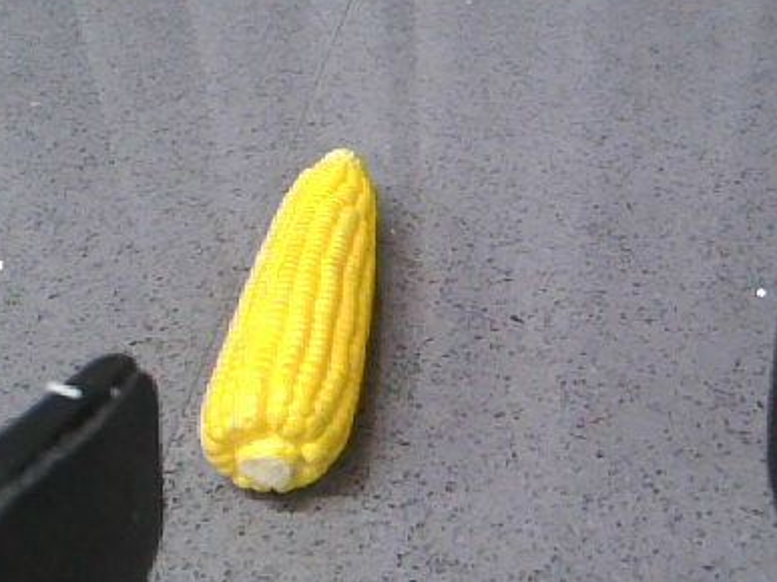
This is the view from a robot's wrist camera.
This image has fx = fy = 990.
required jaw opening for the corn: 5.0 cm
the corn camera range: 32.1 cm
